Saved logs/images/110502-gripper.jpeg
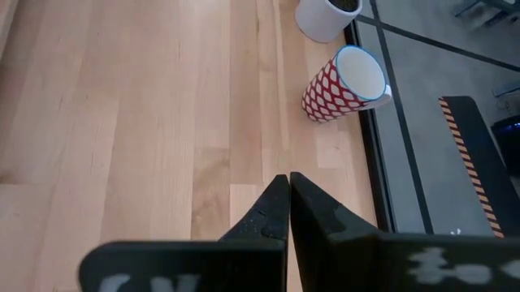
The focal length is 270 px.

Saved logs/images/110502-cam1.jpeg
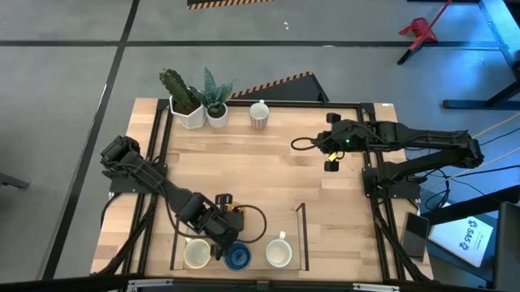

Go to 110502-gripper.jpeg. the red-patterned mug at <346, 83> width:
7.5 cm
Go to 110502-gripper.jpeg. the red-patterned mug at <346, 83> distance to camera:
33.8 cm
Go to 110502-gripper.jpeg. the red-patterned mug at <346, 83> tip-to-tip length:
12.2 cm
